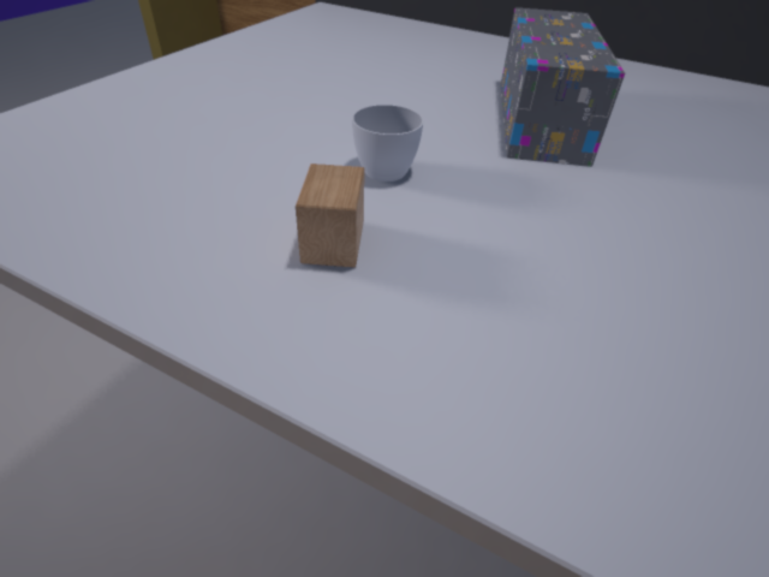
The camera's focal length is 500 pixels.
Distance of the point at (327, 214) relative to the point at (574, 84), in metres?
approx. 0.309 metres

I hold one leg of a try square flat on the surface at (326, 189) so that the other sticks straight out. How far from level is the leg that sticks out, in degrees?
approx. 90°

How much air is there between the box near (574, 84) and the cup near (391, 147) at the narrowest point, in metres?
approx. 0.109 metres

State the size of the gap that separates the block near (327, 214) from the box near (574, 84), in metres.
approx. 0.211 metres

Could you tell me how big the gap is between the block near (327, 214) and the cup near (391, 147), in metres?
approx. 0.065 metres

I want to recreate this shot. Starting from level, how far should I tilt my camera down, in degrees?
approx. 42°

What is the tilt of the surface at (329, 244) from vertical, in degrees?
approx. 0°

